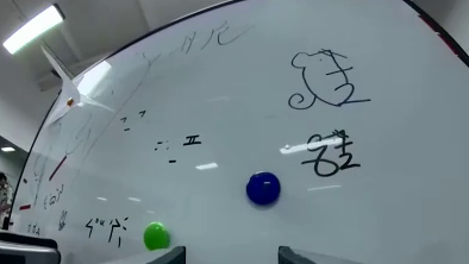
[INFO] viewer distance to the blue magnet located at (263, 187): 0.15 m
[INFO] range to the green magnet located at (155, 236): 0.16 m
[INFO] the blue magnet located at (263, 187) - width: 0.03 m
